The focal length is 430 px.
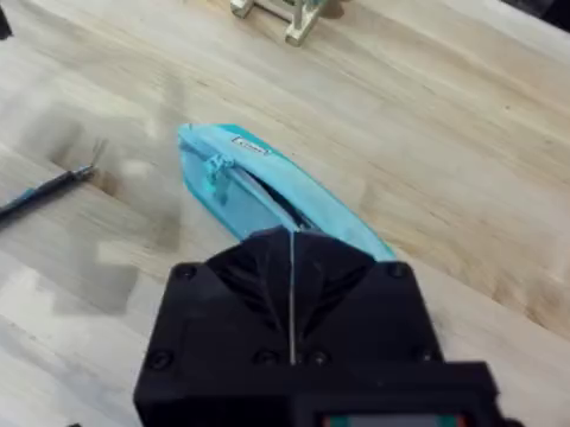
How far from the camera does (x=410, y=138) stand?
17.26 inches

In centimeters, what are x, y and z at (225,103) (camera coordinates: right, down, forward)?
(-6.1, -11.2, 44.1)

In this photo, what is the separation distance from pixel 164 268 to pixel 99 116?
6.66 inches

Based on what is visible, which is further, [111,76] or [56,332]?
[111,76]

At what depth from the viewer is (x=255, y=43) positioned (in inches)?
18.11

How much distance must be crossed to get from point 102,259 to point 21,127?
15.9 cm

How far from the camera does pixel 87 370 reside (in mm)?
374

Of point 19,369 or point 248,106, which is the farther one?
point 248,106

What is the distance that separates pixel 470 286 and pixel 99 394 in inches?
13.47

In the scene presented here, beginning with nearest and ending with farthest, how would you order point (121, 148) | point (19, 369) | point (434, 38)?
point (19, 369) < point (121, 148) < point (434, 38)

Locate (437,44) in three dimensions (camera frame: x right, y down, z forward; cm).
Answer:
(16.5, -18.4, 46.7)

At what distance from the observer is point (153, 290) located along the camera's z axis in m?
0.393

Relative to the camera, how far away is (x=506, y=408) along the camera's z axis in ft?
1.236

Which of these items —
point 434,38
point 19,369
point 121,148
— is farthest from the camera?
point 434,38

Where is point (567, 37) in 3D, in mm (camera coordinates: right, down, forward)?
(313, -196, 476)

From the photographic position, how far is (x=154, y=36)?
1.502 ft

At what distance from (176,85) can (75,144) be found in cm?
11.4

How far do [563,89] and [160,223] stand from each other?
440 millimetres

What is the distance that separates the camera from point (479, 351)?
15.31 inches

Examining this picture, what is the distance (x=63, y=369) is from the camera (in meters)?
0.373

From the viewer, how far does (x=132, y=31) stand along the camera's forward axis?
0.459 meters

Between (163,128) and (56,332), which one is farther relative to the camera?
(163,128)

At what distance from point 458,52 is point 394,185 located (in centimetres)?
17.2
